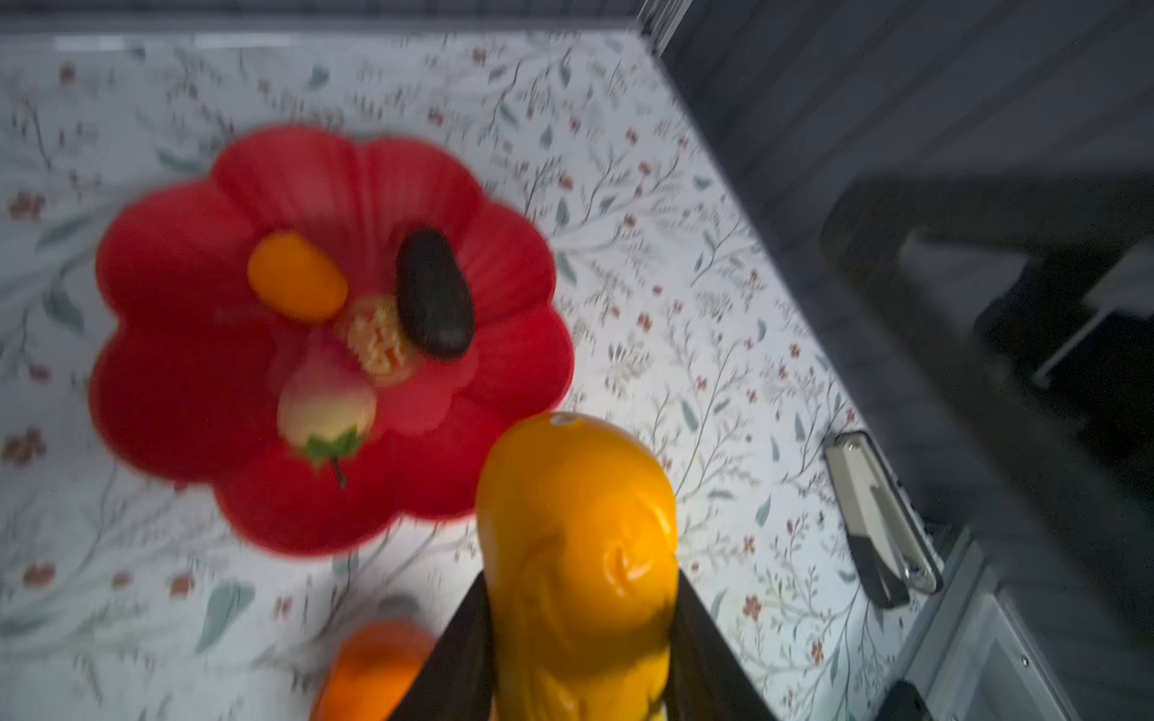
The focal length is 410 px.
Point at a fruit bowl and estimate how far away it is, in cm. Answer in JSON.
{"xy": [230, 377], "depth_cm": 23.5}
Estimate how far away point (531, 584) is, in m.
0.068
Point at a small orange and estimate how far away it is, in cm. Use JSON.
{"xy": [298, 281], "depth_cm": 23.7}
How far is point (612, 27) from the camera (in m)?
0.513
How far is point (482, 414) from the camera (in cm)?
28.5
